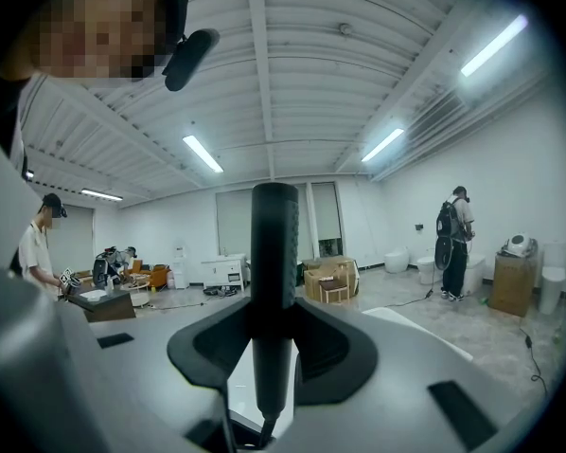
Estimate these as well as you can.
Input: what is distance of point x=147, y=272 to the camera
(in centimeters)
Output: 321.7 centimeters from the camera.
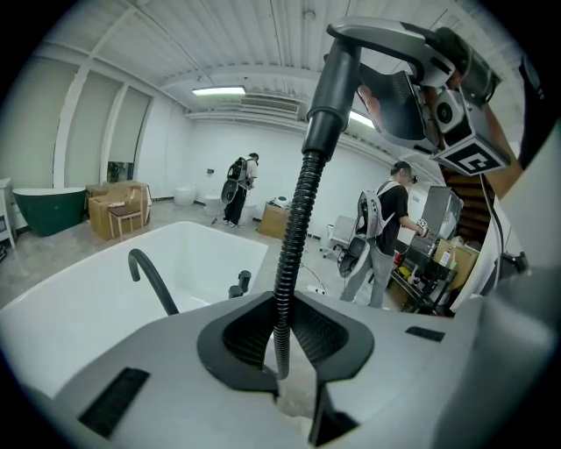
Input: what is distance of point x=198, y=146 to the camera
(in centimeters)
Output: 333.0 centimeters from the camera.
